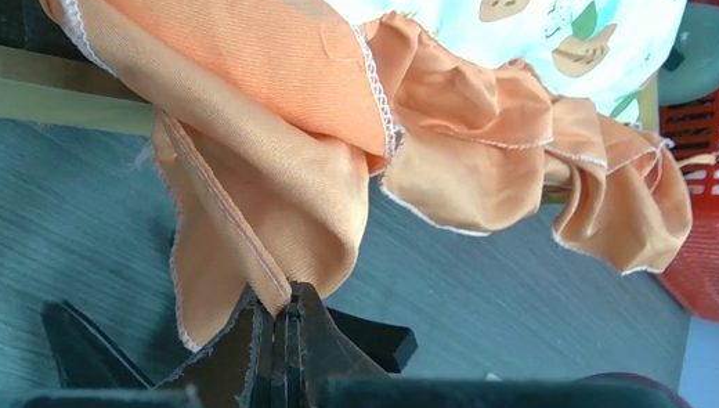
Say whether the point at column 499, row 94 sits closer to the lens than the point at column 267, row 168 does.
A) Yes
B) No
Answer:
B) No
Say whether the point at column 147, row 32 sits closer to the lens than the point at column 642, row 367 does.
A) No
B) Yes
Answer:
B) Yes
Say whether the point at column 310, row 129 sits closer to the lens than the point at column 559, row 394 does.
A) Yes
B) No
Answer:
B) No
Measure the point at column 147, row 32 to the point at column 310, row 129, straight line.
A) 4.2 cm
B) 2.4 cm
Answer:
A) 4.2 cm
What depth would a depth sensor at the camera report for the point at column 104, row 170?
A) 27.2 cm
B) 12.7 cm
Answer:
A) 27.2 cm
